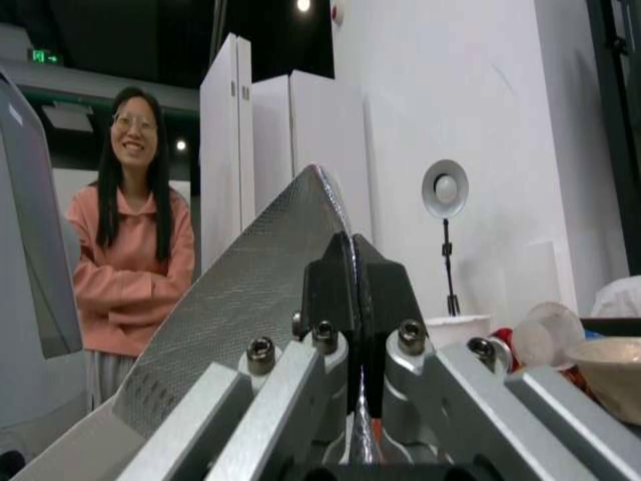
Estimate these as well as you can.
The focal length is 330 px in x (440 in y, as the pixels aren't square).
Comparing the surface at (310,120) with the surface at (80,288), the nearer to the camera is the surface at (80,288).
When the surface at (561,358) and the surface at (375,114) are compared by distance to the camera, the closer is the surface at (561,358).
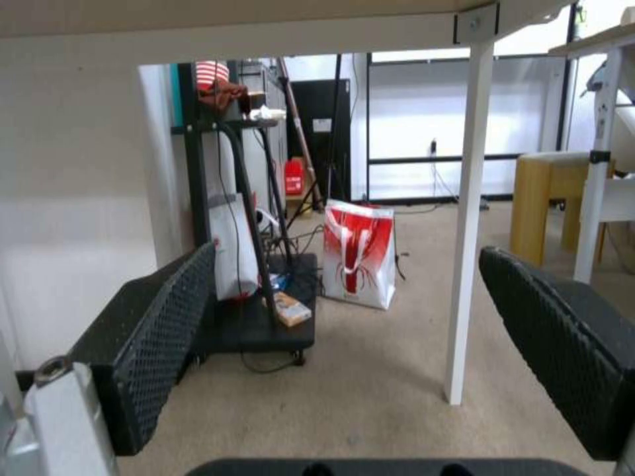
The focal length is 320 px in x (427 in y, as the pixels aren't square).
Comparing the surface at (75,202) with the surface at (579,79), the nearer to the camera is the surface at (75,202).
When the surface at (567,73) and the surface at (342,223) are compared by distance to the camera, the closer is the surface at (342,223).
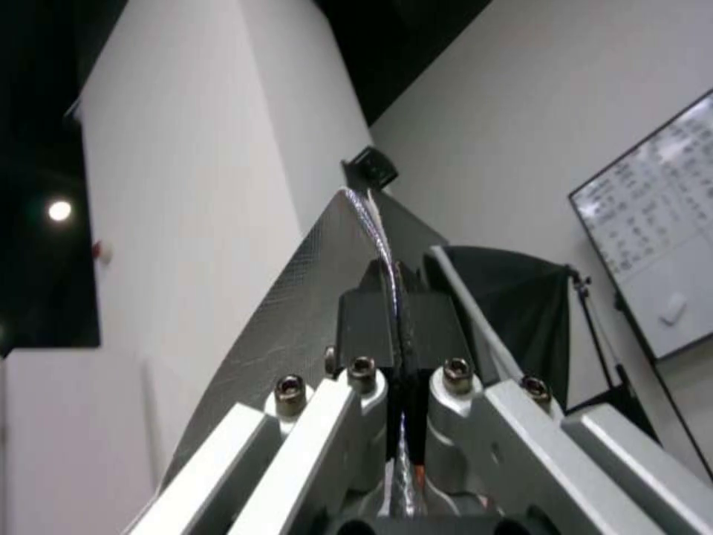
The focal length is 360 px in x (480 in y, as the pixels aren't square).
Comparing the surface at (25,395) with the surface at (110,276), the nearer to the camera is the surface at (25,395).
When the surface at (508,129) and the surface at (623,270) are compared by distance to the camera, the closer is the surface at (623,270).
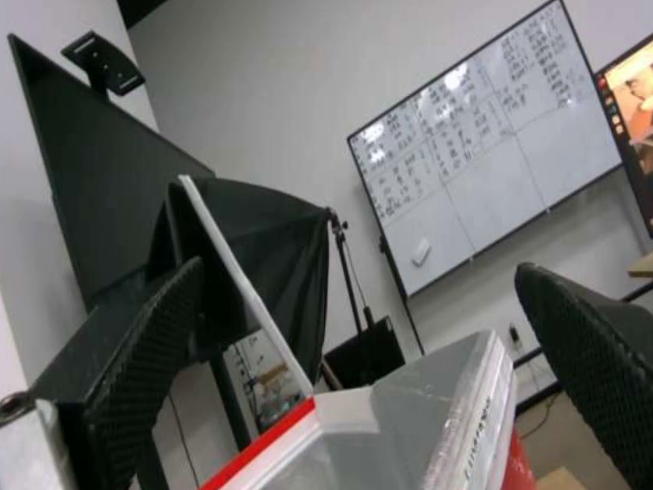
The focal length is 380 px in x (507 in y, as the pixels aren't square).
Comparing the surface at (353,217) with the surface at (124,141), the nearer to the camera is the surface at (124,141).
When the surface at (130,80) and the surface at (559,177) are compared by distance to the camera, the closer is the surface at (130,80).
